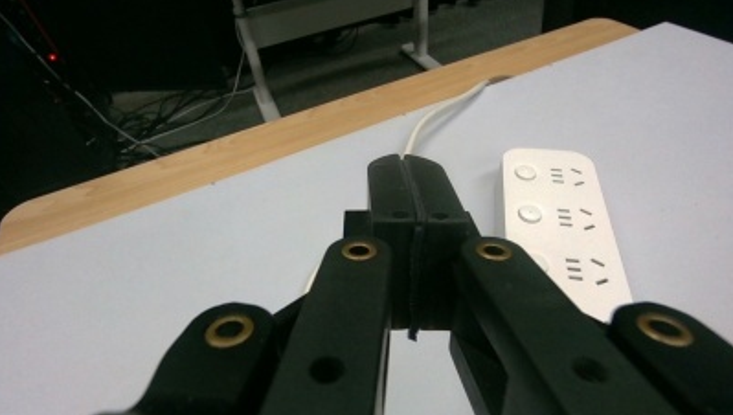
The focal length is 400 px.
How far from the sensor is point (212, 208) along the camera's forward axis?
34.9cm

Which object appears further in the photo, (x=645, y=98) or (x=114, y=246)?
(x=645, y=98)

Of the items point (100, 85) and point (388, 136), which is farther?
point (100, 85)

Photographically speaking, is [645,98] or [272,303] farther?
[645,98]

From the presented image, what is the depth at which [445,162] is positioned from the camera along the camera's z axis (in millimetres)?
363

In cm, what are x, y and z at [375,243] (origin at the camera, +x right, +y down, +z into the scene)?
(0.2, 0.7, 8.0)

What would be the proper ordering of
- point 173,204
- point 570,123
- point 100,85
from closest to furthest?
1. point 173,204
2. point 570,123
3. point 100,85

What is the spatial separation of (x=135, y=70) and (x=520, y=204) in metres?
1.93

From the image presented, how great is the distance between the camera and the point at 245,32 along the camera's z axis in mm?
1583

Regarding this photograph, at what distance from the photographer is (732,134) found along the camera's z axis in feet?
1.16

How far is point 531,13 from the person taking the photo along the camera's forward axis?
234.6 cm

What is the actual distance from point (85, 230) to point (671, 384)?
0.41m

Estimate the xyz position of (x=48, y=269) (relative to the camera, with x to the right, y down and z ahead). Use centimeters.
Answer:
(-25.1, 4.9, 31.6)

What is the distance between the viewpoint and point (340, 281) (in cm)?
6.9

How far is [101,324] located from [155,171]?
0.20 metres

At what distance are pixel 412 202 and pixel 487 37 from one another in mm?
2367

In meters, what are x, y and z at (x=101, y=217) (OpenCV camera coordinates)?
(-0.252, 0.010, 0.381)

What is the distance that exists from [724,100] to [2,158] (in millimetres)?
1597

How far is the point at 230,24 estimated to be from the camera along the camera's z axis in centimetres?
174.4

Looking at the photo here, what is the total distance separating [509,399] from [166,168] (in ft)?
1.45

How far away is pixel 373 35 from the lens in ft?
7.58

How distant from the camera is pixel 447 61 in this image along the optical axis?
1995 mm

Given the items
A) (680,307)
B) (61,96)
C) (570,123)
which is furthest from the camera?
(61,96)
